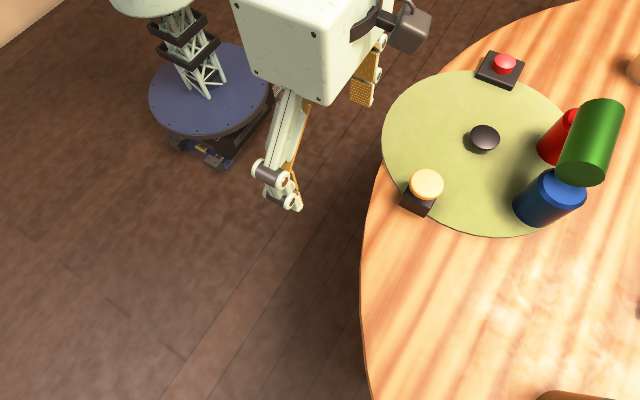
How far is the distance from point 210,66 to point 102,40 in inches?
43.41

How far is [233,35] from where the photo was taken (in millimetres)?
1828

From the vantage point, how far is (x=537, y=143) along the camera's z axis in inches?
23.14

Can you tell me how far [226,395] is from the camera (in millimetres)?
1109

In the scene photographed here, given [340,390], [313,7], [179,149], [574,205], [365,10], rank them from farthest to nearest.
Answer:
[179,149], [340,390], [574,205], [365,10], [313,7]

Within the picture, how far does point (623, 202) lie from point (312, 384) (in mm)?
997

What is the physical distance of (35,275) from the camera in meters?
1.31

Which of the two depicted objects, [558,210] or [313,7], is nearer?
[313,7]

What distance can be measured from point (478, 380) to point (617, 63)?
0.70 meters

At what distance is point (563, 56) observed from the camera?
2.249 feet

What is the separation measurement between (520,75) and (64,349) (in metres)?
1.65

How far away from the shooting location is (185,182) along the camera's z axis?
57.31 inches

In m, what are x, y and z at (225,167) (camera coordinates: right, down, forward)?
(-0.424, -0.146, 1.464)

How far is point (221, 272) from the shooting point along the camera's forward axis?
128.3 cm

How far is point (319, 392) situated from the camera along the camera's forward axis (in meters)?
1.10

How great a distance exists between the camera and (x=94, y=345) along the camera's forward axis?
119.3cm

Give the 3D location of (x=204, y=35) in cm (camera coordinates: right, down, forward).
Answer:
(-40.5, -57.7, 114.4)

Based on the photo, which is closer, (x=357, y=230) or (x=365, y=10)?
(x=365, y=10)

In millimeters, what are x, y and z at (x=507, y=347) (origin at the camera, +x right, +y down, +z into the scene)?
(269, 212, 468)

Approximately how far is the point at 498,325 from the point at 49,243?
1.65 metres

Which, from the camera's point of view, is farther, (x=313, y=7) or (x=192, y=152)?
(x=192, y=152)

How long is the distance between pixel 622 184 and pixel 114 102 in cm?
197.7

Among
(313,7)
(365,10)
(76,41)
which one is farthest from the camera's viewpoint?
(76,41)
